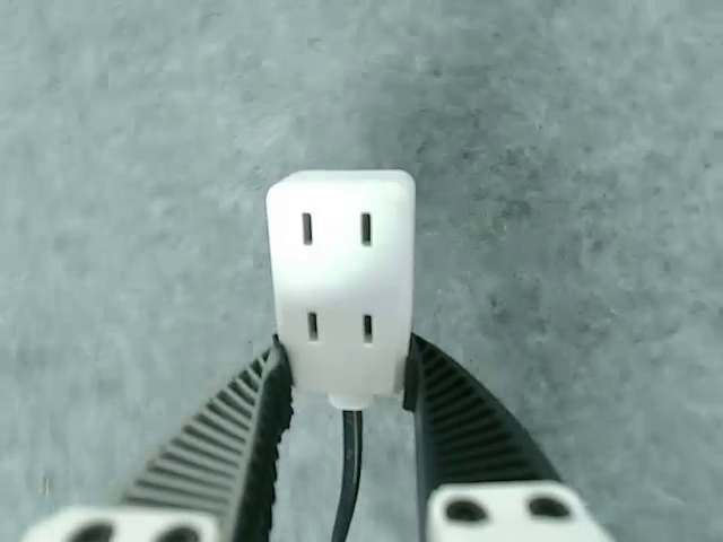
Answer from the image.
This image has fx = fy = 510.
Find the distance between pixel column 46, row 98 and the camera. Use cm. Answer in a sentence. I'd estimate 20.4 cm.
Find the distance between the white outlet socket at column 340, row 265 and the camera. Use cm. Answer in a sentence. I'd estimate 10.7 cm.
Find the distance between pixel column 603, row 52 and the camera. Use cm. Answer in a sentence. I'd estimate 18.4 cm.
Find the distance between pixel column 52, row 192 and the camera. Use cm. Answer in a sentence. I'd estimate 20.6 cm.
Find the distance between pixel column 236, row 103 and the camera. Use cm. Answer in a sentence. I'd estimate 19.9 cm.
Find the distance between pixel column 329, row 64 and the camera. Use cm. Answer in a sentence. I'd estimate 19.5 cm.
